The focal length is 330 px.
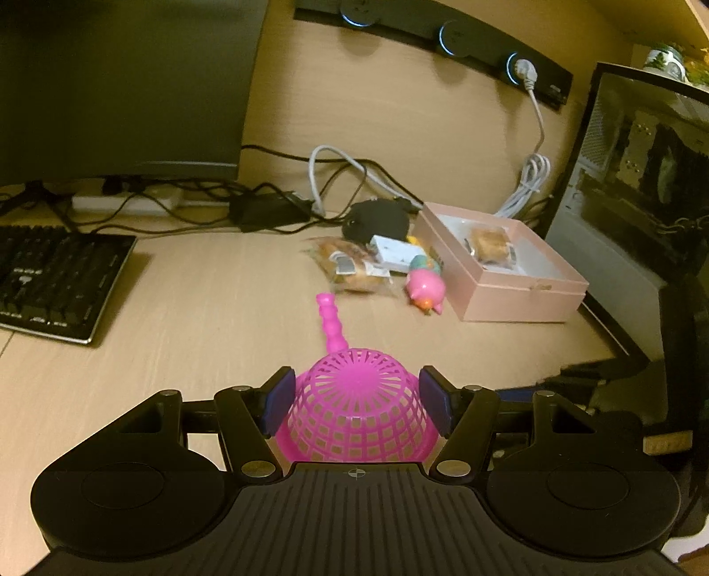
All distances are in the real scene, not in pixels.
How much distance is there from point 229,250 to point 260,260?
0.043 meters

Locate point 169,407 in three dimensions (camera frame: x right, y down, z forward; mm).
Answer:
(-52, 32, 78)

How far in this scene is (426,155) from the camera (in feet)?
1.696

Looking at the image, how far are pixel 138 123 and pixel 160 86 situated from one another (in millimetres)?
47

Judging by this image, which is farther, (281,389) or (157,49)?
(157,49)

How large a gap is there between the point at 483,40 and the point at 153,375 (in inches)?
23.86

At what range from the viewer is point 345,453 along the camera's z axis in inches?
4.61

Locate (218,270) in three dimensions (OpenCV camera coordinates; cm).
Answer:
(-15.1, -2.5, 34.4)

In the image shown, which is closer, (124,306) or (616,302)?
(124,306)

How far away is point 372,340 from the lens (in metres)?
0.312

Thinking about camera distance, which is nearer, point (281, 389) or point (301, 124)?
point (281, 389)

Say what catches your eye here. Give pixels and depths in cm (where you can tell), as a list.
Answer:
- computer case (643, 177)
- black keyboard (49, 279)
- power adapter (270, 208): 43.5 cm
- monitor (124, 84): 24.1 cm
- pink mesh strainer (355, 412)
- pink open box (510, 275): 34.1 cm

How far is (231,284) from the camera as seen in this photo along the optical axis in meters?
0.331

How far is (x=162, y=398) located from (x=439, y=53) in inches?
21.63

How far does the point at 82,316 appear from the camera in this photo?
20.4cm

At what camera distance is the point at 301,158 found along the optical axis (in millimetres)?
459

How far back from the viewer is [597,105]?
0.396 m

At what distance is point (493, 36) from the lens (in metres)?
0.382
